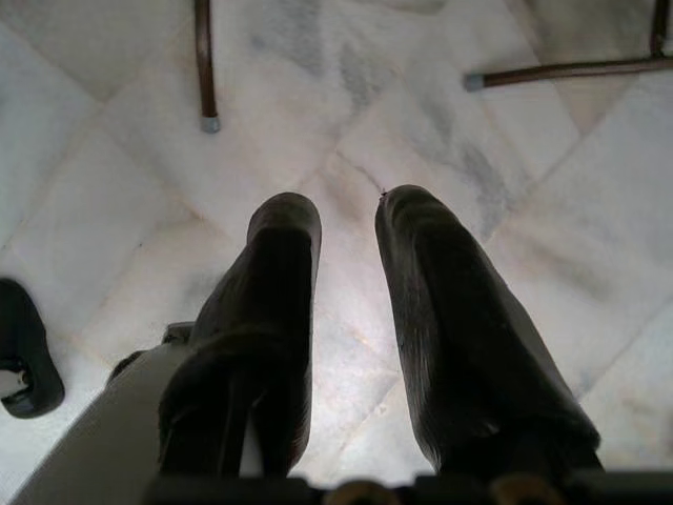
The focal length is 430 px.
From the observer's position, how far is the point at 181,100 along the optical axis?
2.023 feet

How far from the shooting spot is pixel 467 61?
68.4cm

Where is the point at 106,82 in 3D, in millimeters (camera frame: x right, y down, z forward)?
(-319, -234, 602)

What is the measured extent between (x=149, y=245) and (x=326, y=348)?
0.305 meters

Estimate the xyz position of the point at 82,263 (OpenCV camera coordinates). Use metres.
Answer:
(-0.355, 0.021, 0.607)

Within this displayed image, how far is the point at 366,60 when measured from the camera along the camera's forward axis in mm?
660

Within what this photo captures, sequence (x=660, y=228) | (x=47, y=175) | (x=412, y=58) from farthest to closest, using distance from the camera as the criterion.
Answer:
1. (x=660, y=228)
2. (x=412, y=58)
3. (x=47, y=175)

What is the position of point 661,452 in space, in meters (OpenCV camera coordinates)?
(0.600, 0.371, 0.776)

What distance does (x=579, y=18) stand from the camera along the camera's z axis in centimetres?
73.4

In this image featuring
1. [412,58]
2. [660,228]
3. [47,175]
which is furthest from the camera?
[660,228]

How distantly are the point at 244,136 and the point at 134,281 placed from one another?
0.265 meters

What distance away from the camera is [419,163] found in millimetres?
676

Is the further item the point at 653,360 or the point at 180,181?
the point at 653,360

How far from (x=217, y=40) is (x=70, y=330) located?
468mm

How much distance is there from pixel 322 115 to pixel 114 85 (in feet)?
0.977

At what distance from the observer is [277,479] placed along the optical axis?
0.065 meters

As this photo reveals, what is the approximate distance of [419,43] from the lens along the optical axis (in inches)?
26.44

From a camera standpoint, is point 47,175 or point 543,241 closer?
point 47,175

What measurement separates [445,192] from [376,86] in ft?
0.647

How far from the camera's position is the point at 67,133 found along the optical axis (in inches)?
23.50

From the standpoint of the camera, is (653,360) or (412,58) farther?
(653,360)

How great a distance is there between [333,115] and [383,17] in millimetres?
175

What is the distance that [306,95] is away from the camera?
25.47 inches
